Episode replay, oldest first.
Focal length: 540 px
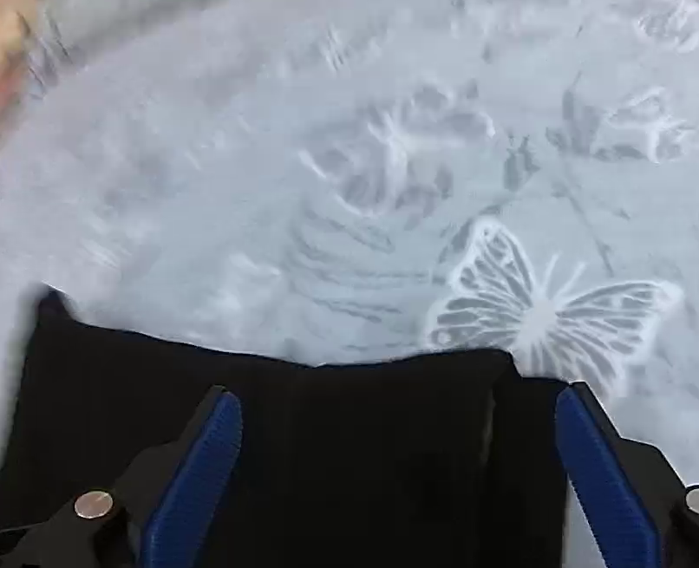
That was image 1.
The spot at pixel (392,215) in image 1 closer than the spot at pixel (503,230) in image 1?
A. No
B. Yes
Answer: A. No
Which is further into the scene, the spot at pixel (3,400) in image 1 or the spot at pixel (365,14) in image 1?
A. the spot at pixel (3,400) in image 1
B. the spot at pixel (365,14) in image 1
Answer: B. the spot at pixel (365,14) in image 1
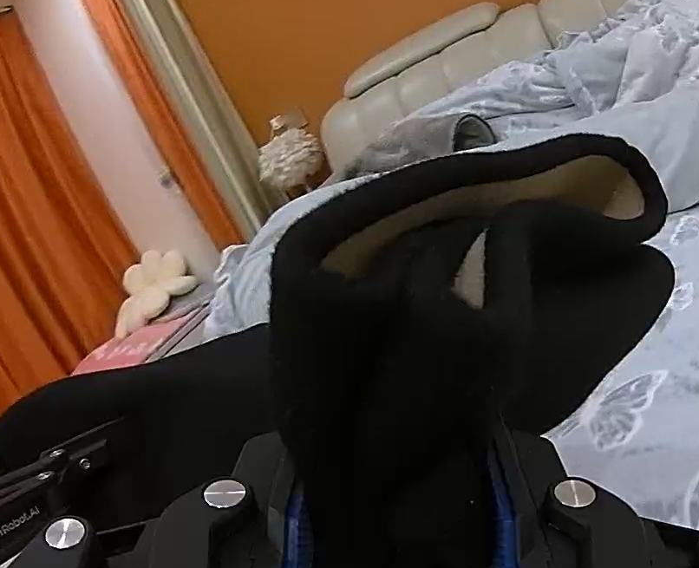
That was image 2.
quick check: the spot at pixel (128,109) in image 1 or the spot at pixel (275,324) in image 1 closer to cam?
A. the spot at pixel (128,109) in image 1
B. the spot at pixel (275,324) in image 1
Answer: B. the spot at pixel (275,324) in image 1
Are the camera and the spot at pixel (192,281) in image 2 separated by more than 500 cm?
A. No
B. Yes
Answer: A. No
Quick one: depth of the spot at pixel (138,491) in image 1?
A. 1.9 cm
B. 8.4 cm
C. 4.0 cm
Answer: B. 8.4 cm
